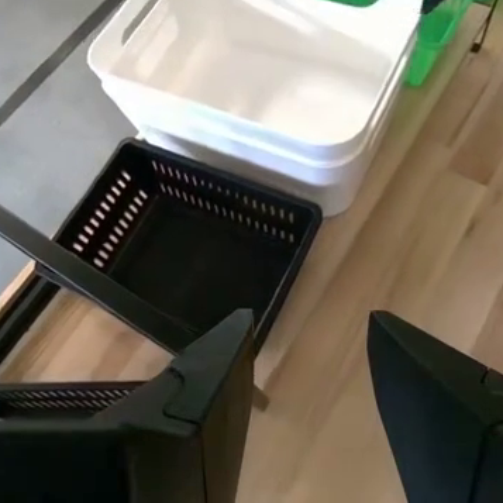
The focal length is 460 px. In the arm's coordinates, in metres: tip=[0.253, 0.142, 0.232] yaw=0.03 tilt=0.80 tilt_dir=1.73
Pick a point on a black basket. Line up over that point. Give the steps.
Black basket: pixel (178, 257)
Spot straight below the gripper: (337, 426)
Gap right in the image ≈ -0.119 m
Gap up in the image ≈ 0.125 m
Image right, in the arm's axes = (cos(yaw), sin(yaw)) = (cos(0.03), sin(0.03)) = (1.000, 0.030)
Image up, in the arm's axes = (-sin(yaw), cos(yaw)) = (-0.030, 1.000)
Move = gap right × image right + gap up × image up = -0.119 × (1.000, 0.030) + 0.125 × (-0.030, 1.000) = (-0.123, 0.121) m
New position = tip + move = (0.253, 0.142) + (-0.123, 0.121) = (0.130, 0.263) m
Length of the move = √((-0.123)² + 0.121²) = 0.173 m
Lined up before moving (within 0.02 m)? 0.173 ≥ 0.02, so no
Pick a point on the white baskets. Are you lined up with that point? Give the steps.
White baskets: pixel (262, 81)
Spot straight below the gripper: (337, 426)
Gap right in the image ≈ -0.051 m
Gap up in the image ≈ 0.290 m
Image right, in the arm's axes = (cos(yaw), sin(yaw)) = (cos(0.03), sin(0.03)) = (1.000, 0.030)
Image up, in the arm's axes = (-sin(yaw), cos(yaw)) = (-0.030, 1.000)
Move = gap right × image right + gap up × image up = -0.051 × (1.000, 0.030) + 0.290 × (-0.030, 1.000) = (-0.060, 0.288) m
New position = tip + move = (0.253, 0.142) + (-0.060, 0.288) = (0.193, 0.430) m
Length of the move = √((-0.060)² + 0.288²) = 0.294 m
Lined up (within 0.02 m)? 0.294 ≥ 0.02, so no
